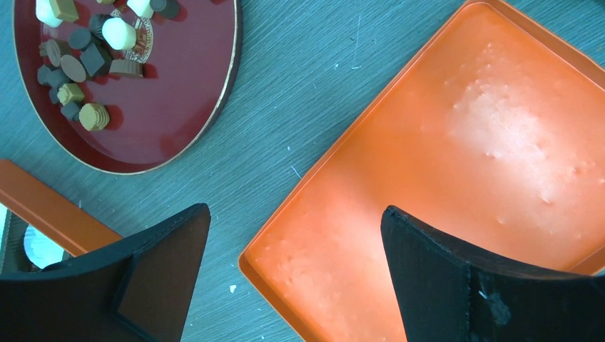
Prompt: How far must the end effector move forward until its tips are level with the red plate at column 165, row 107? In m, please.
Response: 0.191 metres

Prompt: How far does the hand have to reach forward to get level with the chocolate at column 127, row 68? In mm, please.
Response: 209 millimetres

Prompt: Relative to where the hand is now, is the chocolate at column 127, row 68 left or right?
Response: left

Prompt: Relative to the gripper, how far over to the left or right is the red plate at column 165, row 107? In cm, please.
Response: left: 14.2 centimetres

